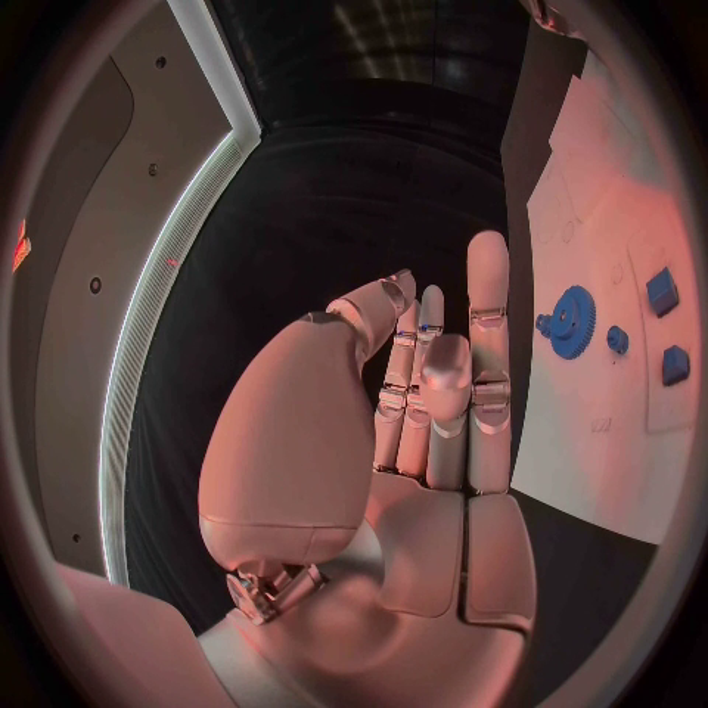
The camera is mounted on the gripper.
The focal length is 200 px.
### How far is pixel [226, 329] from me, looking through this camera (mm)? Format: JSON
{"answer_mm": 790}

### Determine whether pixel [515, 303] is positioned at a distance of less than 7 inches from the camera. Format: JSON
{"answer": false}

